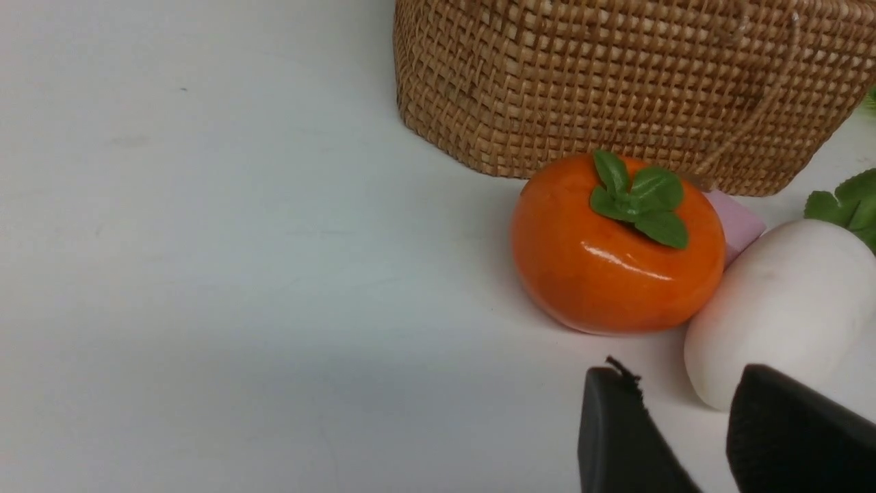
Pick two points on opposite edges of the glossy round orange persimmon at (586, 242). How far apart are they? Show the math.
Physical size ≈ 8.1 cm
Opposite edges: (512, 222), (720, 279)
Size in pixels = sqrt((720 - 512)^2 + (279 - 222)^2) = 216 px
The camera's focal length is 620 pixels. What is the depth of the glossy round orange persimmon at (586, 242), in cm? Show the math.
Distance = focal length * physical size / size in pixels = 620 * 8.1 / 216 = 23.2 cm
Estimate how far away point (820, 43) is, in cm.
29.3
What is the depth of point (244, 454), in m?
0.196
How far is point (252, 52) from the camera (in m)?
0.363
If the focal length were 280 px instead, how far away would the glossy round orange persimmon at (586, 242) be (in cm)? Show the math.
Distance = focal length * physical size / size in pixels = 280 * 8.1 / 216 = 10.5 cm
